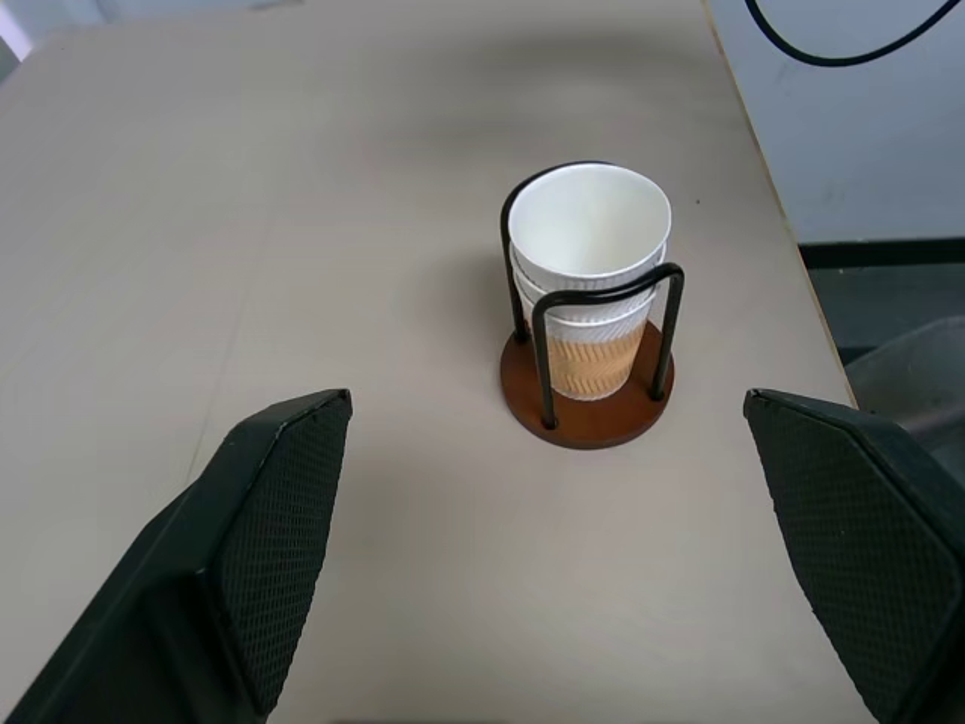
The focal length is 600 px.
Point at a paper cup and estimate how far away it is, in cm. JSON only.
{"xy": [588, 222], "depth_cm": 29.5}
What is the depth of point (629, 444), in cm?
32.6
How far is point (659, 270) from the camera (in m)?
0.252
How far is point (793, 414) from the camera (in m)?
0.089
